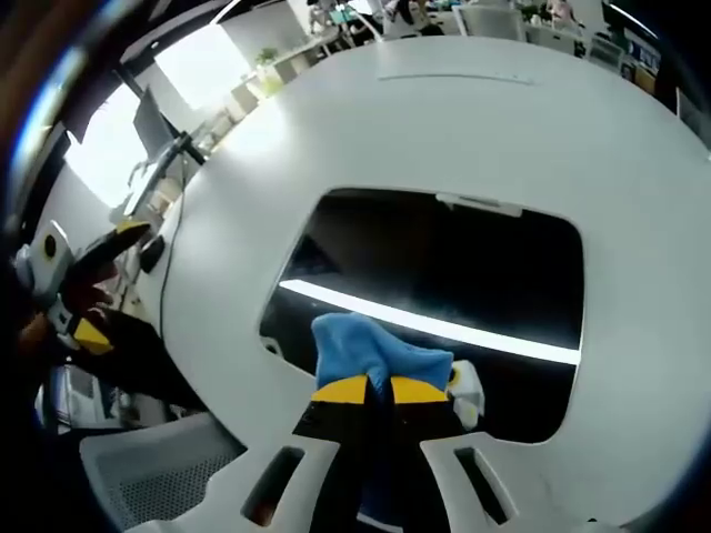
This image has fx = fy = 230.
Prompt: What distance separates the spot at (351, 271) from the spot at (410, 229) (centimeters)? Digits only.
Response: 5.3

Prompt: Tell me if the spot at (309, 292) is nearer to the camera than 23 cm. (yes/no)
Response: yes

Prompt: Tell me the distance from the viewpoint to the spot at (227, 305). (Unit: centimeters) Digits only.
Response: 20.4

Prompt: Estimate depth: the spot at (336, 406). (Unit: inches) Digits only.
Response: 3.1

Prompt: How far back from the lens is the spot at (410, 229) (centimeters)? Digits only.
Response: 16.8

